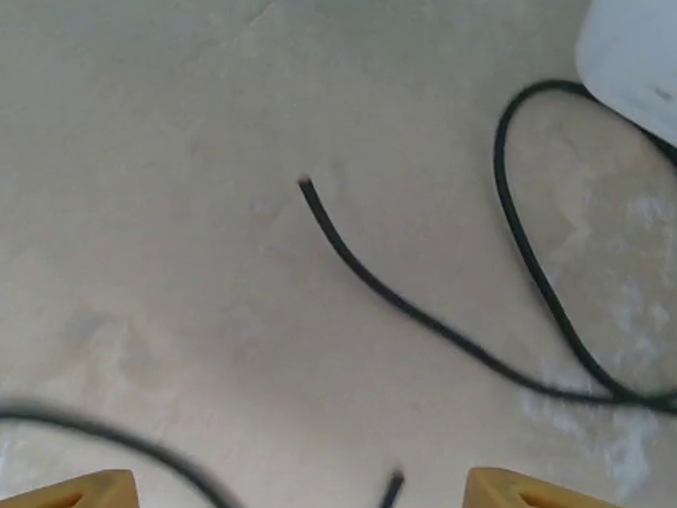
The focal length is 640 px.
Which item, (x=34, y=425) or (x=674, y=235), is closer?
(x=34, y=425)

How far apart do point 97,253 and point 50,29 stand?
6.9 cm

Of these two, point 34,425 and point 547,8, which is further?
point 547,8

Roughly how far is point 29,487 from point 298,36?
15.0 centimetres

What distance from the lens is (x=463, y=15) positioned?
0.648ft

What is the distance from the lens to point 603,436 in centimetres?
18.3

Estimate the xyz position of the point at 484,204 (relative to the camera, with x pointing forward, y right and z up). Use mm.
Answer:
(189, 43, 14)

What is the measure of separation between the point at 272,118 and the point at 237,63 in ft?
0.065

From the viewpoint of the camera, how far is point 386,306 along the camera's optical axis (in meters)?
0.182

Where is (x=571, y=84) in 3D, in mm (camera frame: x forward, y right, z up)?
(196, 70, 51)

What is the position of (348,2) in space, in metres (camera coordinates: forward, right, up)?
(0.194, 0.003, 0.076)

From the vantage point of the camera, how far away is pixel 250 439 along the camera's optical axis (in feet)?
0.566

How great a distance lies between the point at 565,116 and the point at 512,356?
74 mm

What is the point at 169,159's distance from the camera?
0.182 m

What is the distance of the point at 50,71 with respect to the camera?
0.182 meters

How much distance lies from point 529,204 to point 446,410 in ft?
0.213

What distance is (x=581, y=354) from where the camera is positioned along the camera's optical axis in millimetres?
183

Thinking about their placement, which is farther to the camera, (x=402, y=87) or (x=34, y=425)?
(x=402, y=87)

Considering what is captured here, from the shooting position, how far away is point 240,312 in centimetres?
17.7

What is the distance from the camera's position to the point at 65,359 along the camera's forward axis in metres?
0.170

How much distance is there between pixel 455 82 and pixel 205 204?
0.274 feet
